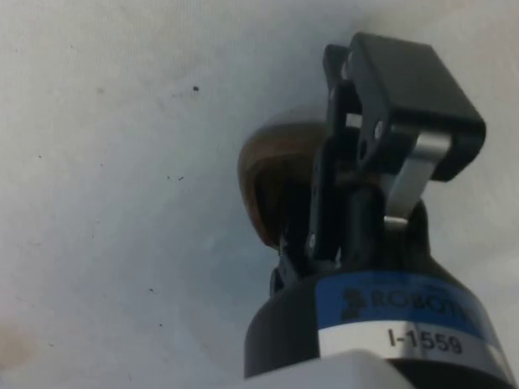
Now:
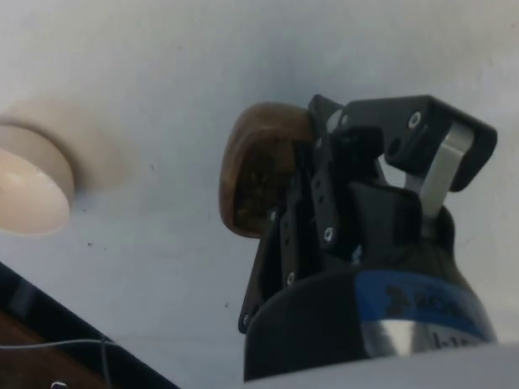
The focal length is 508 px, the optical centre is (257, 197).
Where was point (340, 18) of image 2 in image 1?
[205, 207]
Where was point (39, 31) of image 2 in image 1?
out of view
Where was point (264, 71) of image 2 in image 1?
[140, 256]
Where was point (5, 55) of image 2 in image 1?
out of view
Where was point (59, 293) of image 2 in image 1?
out of view
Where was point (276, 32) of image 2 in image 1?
[140, 224]
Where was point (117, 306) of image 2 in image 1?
out of view
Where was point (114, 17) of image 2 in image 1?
out of view
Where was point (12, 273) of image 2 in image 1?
out of view
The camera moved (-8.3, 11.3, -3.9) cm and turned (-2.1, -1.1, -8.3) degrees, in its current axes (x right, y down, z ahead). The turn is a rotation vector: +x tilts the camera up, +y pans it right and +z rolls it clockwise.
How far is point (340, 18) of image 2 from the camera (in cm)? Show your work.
Same point in image 1: (205, 207)
Lens distortion: small
With the camera's turn undone = (205, 207) rotated by (2.1, 1.1, 8.3) degrees = (215, 182)
Parallax in y = 182 - 18 = 164 px
Pixels from centre = 182 - 197 = -15 px
Depth = (focal length × move down - pixels from centre × move ahead) / parallax = (508 × 11.3 - (-15) × (-3.9)) / 164 = (5740.4 - 58.5) / 164 = 5681.9 / 164 = 34.6 cm
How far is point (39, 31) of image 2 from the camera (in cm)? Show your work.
Same point in image 1: out of view, so can't triangulate
Depth by eye ≈ 39.2 cm
